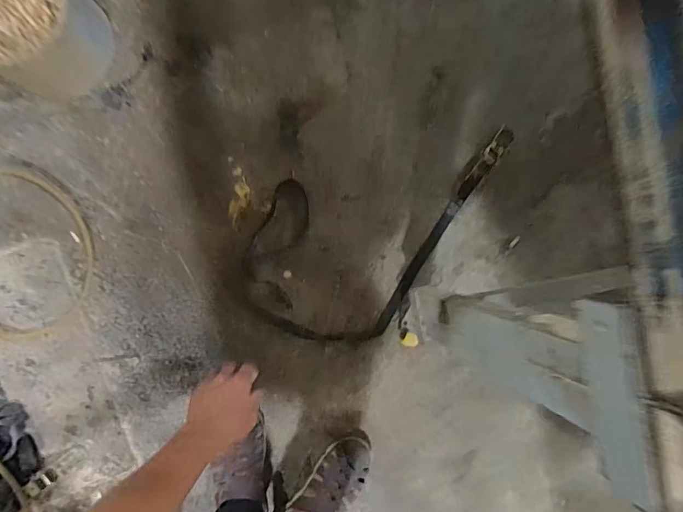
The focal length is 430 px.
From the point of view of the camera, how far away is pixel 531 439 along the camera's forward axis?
962 millimetres

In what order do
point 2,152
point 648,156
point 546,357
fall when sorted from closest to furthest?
point 648,156
point 546,357
point 2,152

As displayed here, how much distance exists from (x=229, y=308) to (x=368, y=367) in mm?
327

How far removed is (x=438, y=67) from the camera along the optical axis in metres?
0.911

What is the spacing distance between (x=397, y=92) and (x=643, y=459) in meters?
0.793

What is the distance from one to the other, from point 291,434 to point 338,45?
839 mm

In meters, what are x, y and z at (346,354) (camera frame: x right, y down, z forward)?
(0.011, 0.215, 0.930)

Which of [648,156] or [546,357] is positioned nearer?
[648,156]

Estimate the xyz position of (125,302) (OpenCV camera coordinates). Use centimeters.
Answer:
(-45.2, 9.7, 88.8)

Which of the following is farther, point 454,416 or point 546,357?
point 454,416

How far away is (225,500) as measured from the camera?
0.851 meters

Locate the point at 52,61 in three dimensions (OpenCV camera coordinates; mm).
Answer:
(-465, -313, 684)

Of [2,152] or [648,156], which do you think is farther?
[2,152]

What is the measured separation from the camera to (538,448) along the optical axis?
0.965 meters

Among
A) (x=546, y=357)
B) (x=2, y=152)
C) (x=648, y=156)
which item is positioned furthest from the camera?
(x=2, y=152)

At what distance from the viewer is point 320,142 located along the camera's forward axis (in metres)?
0.916

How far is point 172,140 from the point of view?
0.881 meters

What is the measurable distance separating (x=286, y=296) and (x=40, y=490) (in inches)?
24.97

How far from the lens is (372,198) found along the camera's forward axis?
0.930 meters

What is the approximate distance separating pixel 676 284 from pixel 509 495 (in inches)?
35.27

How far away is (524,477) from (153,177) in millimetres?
1061

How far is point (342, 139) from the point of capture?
0.921 meters

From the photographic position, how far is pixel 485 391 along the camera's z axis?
951 mm
